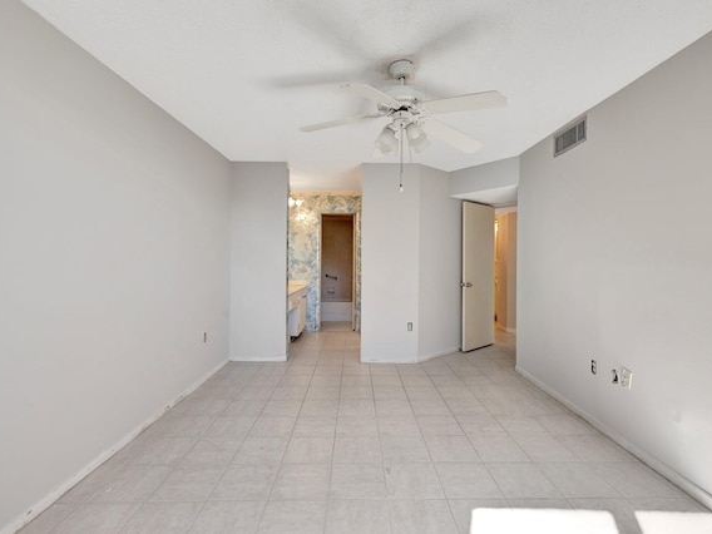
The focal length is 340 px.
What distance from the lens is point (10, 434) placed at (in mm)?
1554

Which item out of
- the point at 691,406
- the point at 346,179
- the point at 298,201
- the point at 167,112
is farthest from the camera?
the point at 298,201

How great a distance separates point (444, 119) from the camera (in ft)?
9.35

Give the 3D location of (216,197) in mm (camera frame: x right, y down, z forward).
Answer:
(-1520, -758, 3771)

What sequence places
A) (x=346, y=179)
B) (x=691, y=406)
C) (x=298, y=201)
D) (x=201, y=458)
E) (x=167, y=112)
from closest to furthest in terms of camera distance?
(x=691, y=406), (x=201, y=458), (x=167, y=112), (x=346, y=179), (x=298, y=201)

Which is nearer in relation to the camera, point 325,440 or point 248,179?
point 325,440

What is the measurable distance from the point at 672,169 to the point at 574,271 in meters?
1.07

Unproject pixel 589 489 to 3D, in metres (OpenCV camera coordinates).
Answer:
(1.27, 1.21, 1.82)

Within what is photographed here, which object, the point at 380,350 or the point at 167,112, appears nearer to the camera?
the point at 167,112

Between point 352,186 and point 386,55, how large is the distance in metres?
3.39

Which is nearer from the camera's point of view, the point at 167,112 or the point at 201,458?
the point at 201,458

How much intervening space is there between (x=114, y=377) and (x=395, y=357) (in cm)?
283

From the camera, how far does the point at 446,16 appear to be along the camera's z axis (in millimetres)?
1630

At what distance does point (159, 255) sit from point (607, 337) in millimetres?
3401

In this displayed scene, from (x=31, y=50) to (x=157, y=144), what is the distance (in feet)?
3.35

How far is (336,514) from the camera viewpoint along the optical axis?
5.47ft

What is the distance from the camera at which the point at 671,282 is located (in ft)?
6.21

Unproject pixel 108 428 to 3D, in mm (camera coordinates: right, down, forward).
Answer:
(-1545, 1008, 2179)

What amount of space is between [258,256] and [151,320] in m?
1.67

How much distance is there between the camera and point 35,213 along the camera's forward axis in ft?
5.49

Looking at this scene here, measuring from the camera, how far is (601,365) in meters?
2.44

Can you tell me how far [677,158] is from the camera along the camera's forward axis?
185 centimetres

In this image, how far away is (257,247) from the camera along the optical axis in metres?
4.16
